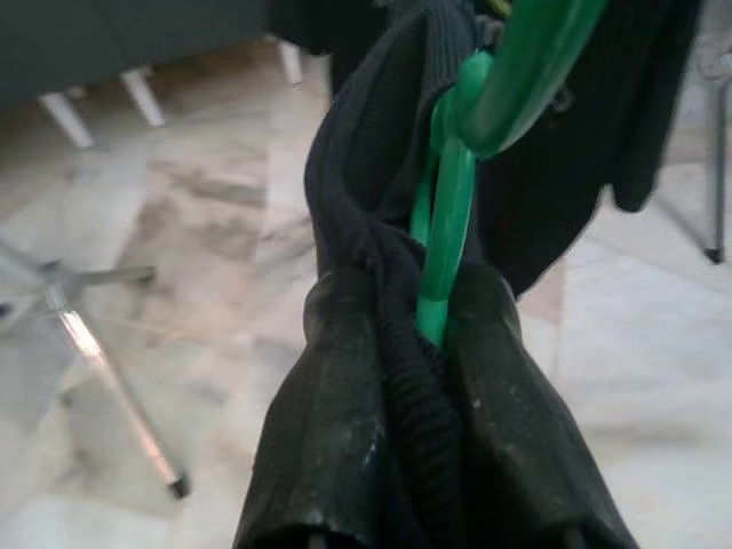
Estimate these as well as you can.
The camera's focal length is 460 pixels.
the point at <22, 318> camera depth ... 0.908 m.
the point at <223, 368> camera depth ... 0.827 m.
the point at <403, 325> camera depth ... 0.073 m.
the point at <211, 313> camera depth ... 0.886 m.
